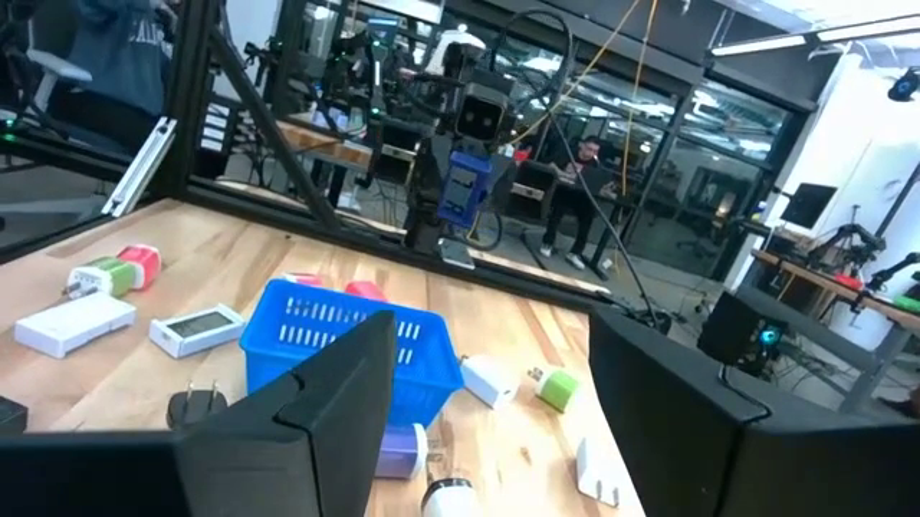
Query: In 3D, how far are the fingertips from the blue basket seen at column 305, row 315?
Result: About 0.325 m.
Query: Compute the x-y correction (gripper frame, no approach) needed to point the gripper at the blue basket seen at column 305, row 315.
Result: 0.142 m left / 0.134 m down.
